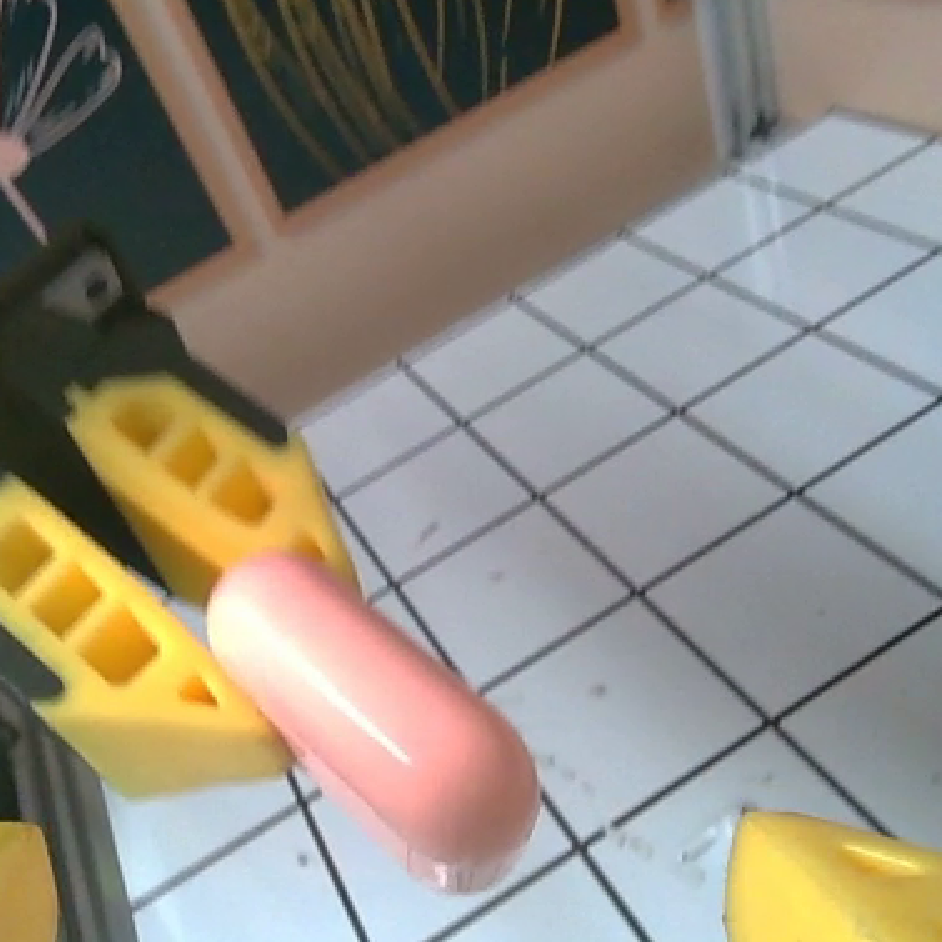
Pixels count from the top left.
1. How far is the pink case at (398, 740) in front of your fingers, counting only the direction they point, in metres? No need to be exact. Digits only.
0.04
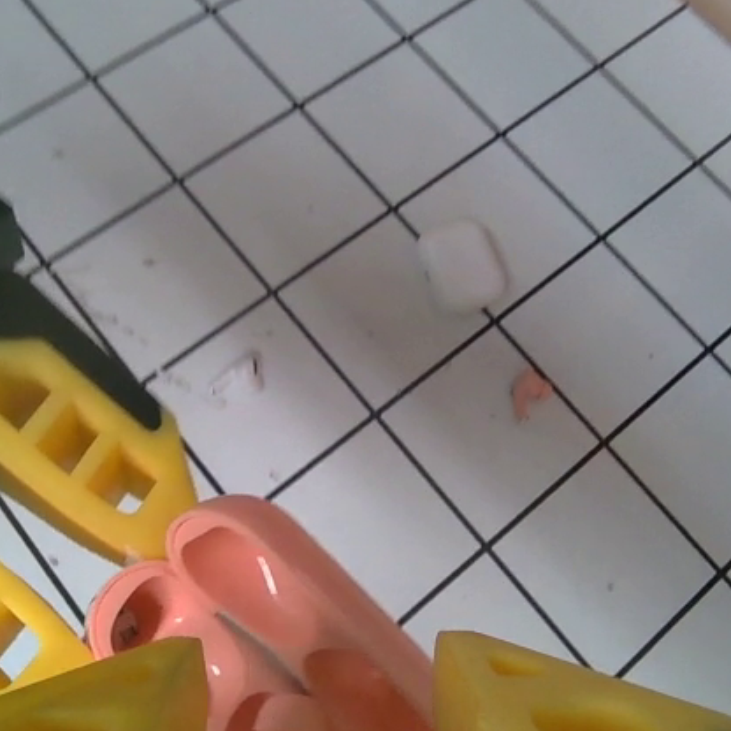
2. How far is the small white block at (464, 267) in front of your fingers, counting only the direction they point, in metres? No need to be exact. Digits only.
0.36
